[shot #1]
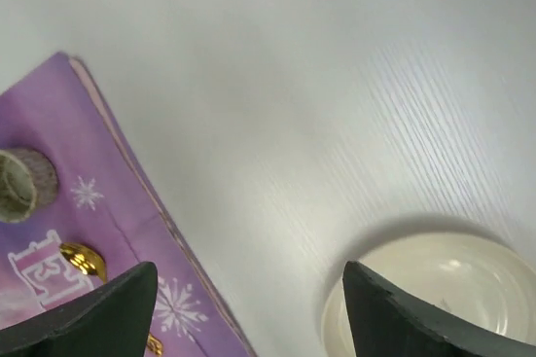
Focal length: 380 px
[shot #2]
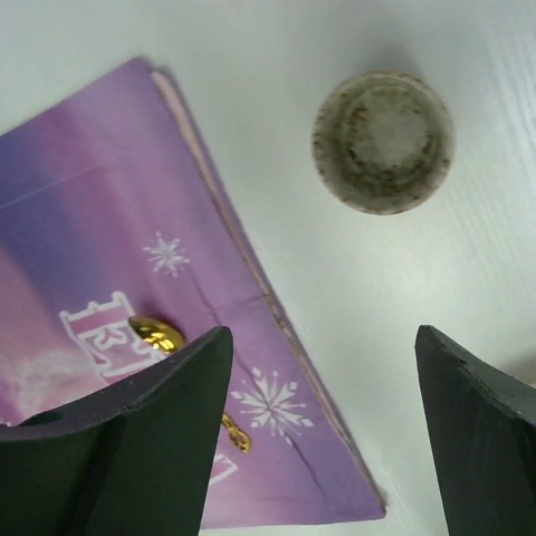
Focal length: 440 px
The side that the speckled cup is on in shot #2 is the right.
